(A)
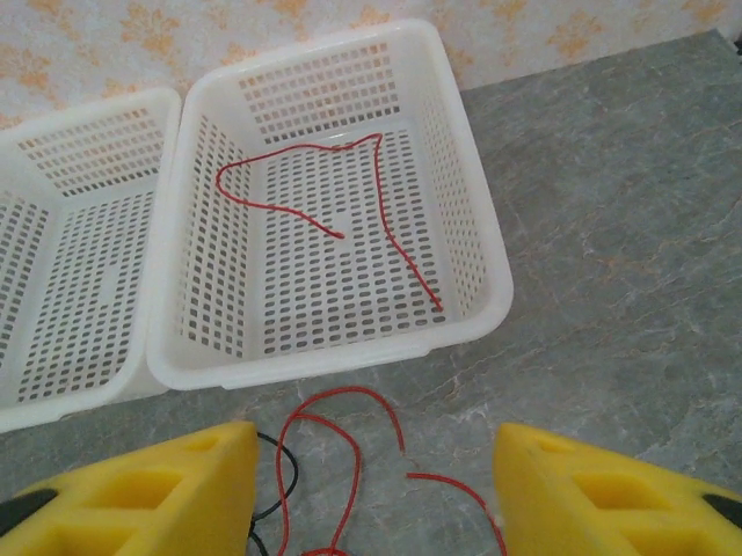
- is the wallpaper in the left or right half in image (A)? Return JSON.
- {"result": "left"}
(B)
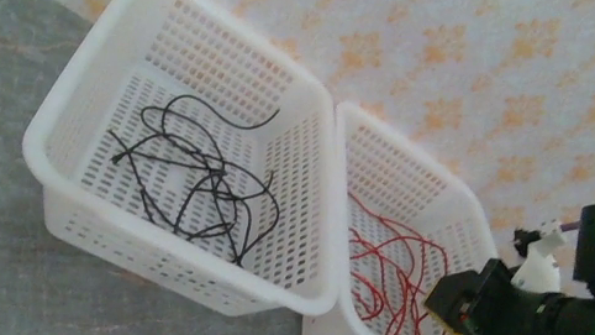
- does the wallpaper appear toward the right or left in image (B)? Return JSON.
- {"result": "right"}
